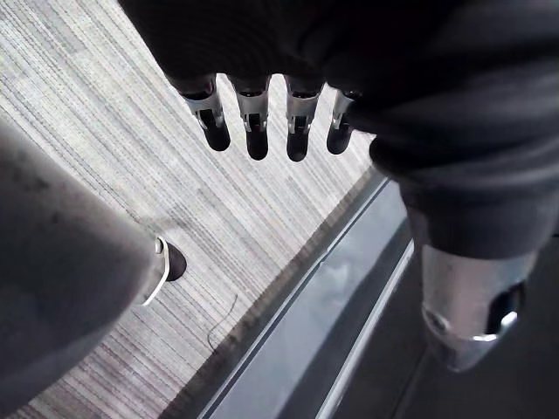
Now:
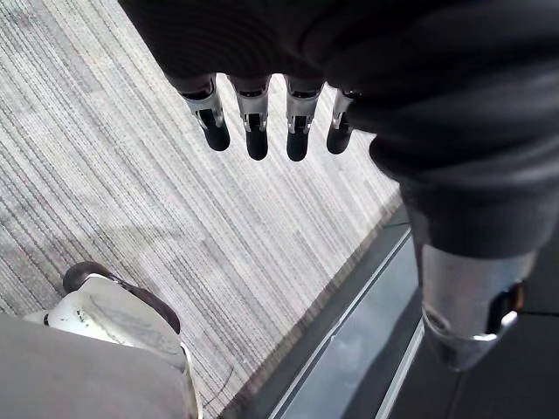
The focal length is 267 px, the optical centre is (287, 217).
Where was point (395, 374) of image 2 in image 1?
[381, 293]
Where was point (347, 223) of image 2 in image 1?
[339, 166]
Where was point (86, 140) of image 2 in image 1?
[78, 99]
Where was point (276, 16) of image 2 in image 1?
on the gripper
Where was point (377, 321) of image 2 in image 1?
[364, 250]
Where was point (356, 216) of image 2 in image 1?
[349, 159]
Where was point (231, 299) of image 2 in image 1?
[231, 239]
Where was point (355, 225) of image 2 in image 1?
[348, 168]
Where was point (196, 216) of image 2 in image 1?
[190, 166]
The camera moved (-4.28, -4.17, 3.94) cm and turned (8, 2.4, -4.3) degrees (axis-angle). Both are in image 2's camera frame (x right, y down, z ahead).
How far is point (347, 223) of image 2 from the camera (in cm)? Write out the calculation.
Same point in image 1: (339, 166)
Lens distortion: small
With the camera's turn undone = (339, 166) rotated by (-8, -2.4, 4.3) degrees = (329, 208)
Shift in x = 329 - 347 = -18 px
Pixels from centre = 329 - 287 = 42 px
Depth = (focal length · move right - pixels from centre · move ahead) / shift = (267 · (-4.28) - 42 · 3.94) / (-18) = (-1142.76 - 165.48) / (-18) = -1308.24 / (-18) = 72.7 cm
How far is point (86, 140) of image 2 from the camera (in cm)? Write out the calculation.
Same point in image 1: (78, 99)
Lens distortion: small
With the camera's turn undone = (78, 99) rotated by (-8, -2.4, 4.3) degrees = (79, 123)
Shift in y = 123 - 140 = -17 px
Pixels from centre = 123 - 217 = -94 px
Depth = (focal length · move down - pixels from centre · move ahead) / shift = (267 · (-4.17) - (-94) · 3.94) / (-17) = (-1113.39 - (-370.36)) / (-17) = -743.03 / (-17) = 43.7 cm
